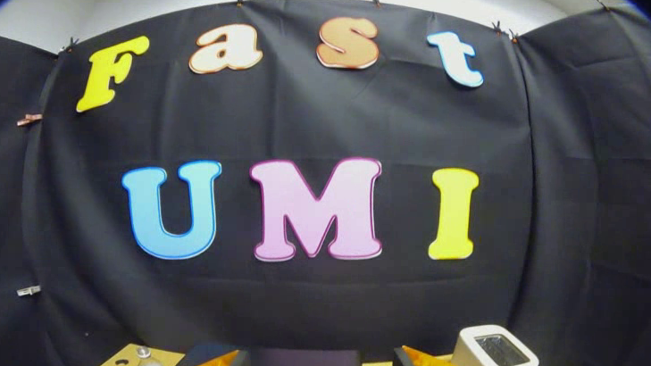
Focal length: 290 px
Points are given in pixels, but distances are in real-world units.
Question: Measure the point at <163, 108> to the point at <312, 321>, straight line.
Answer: Approx. 94.5 cm.

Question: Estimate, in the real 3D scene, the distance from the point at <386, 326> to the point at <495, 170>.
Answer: Approx. 70.0 cm.

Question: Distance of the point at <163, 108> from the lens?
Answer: Approx. 87.2 cm.

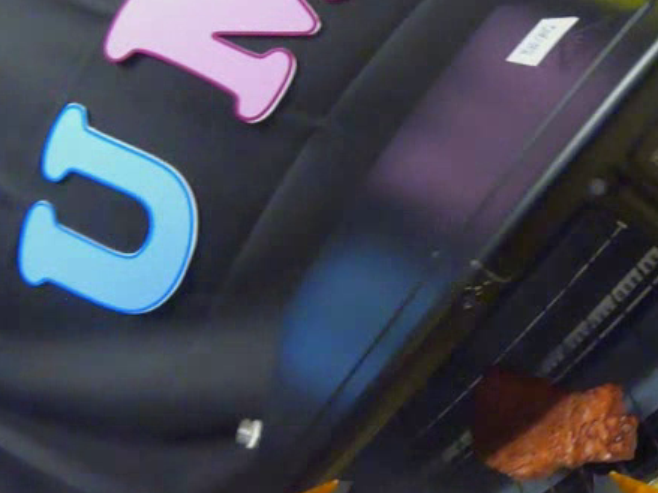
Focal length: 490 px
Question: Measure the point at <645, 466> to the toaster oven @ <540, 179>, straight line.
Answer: Approx. 19.2 cm.

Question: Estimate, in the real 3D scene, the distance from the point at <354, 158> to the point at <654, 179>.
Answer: Approx. 57.7 cm.

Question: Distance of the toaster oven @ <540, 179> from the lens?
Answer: Approx. 12.6 cm.

